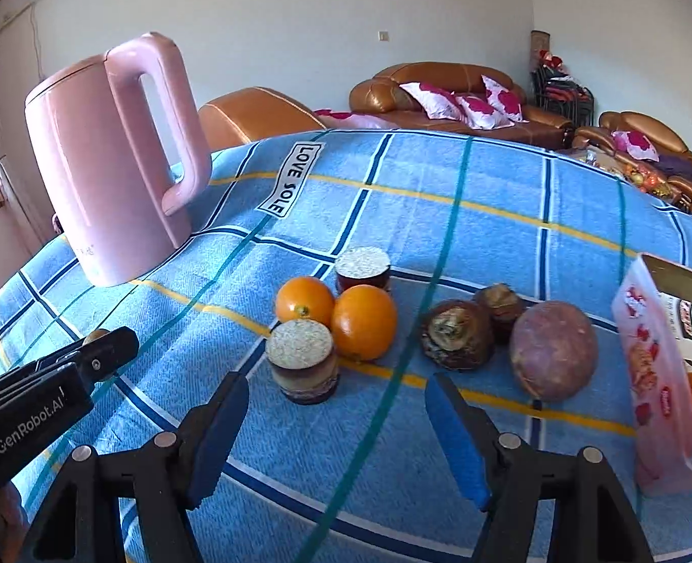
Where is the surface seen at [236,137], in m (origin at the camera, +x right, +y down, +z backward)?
(-0.361, -0.485, -0.922)

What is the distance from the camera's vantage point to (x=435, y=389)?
0.103 meters

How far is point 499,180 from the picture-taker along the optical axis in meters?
0.235

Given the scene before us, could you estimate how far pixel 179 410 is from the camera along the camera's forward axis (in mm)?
140

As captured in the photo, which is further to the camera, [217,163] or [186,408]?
[217,163]

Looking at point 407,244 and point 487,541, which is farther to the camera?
point 407,244

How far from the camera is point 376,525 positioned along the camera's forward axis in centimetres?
9.7

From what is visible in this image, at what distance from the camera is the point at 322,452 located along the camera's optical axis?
0.412ft

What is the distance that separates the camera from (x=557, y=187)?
21.6cm

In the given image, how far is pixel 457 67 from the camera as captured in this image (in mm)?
2183

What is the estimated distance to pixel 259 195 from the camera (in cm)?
29.9

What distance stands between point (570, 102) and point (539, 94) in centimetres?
42.7

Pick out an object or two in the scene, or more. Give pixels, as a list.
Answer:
- pink printed box (657,351)

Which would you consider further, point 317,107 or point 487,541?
point 317,107

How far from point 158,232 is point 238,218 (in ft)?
0.263

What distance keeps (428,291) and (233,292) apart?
0.430 feet

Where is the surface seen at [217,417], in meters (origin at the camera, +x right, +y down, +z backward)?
(-0.038, 0.041, -0.081)

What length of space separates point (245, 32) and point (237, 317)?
224.3 centimetres
